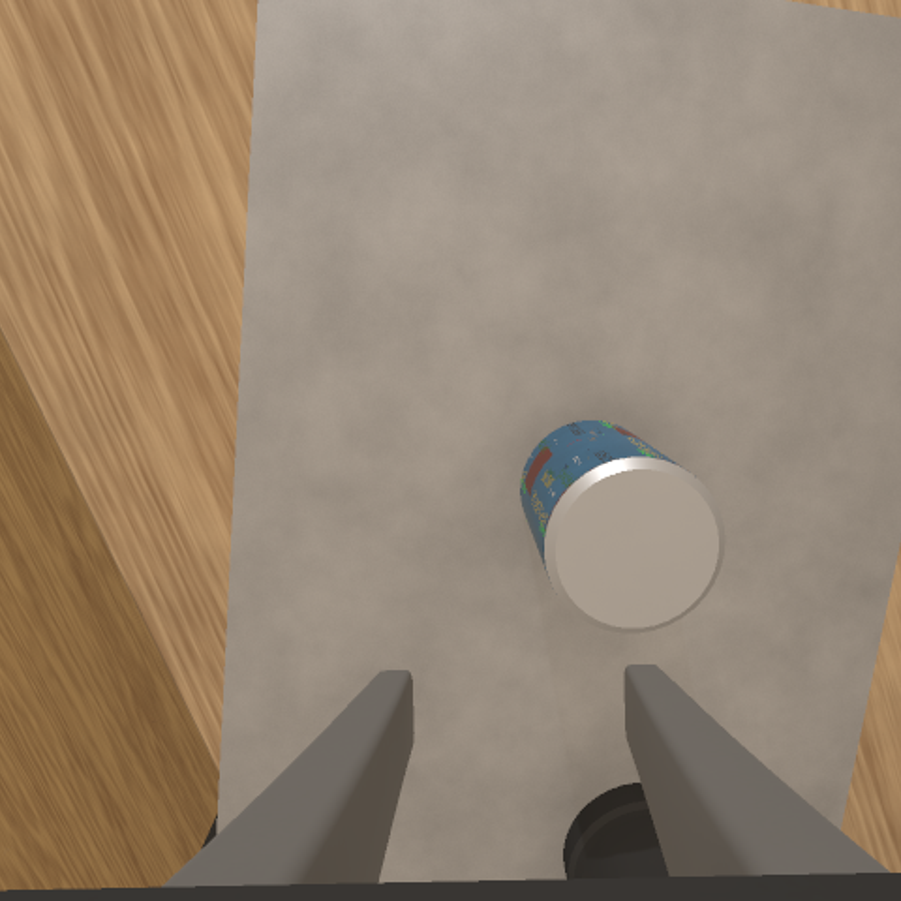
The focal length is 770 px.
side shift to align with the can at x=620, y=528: right: 4.2 cm
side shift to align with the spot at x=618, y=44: right: 5.1 cm
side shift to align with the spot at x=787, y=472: right: 15.0 cm
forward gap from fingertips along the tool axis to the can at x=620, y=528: 15.7 cm
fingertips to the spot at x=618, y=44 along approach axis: 23.9 cm
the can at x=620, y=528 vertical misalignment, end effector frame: up: 1.0 cm
